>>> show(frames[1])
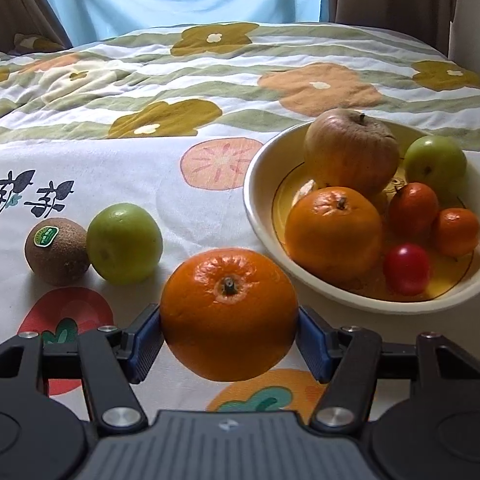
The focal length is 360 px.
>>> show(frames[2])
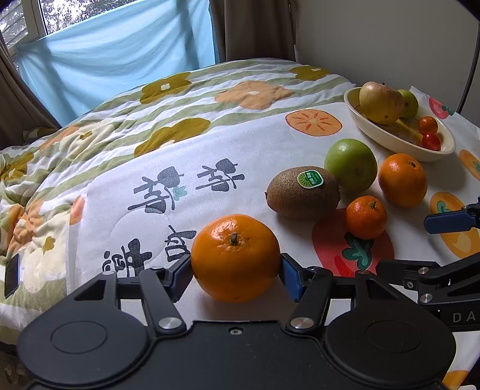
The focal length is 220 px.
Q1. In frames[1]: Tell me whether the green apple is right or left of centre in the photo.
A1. left

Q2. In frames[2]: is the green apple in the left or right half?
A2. right

